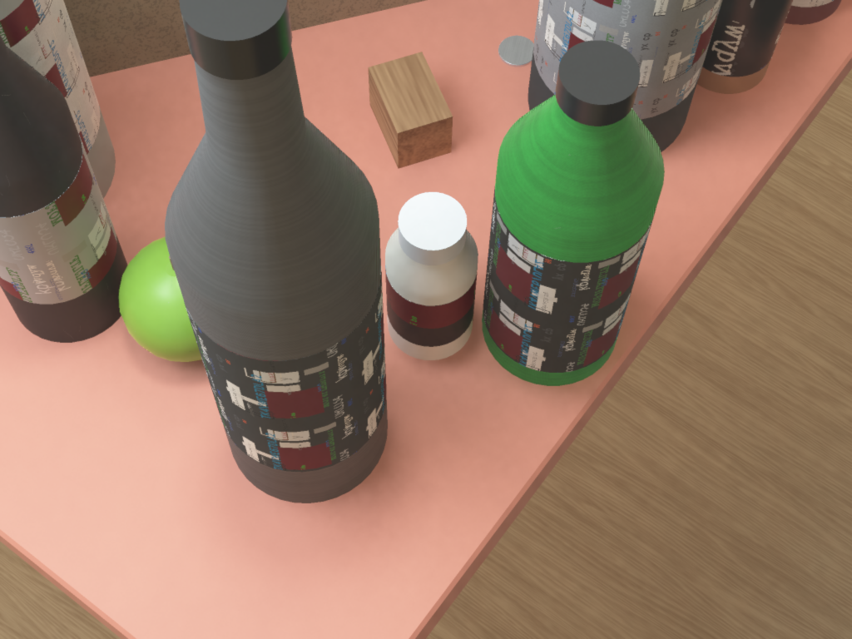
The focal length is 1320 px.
The distance from the camera to pixel column 738, row 91 is 0.730 m.
In camera coordinates, the block at column 410, row 110 has a depth of 0.684 m.
Seen from the camera, pixel column 116, row 214 lies at a depth of 0.690 m.
Of the coin at column 516, row 51 and the bottle at column 431, row 278, the one in front from the camera's view is the bottle.
The camera's distance to pixel column 207, row 240 comes out to 0.440 m.
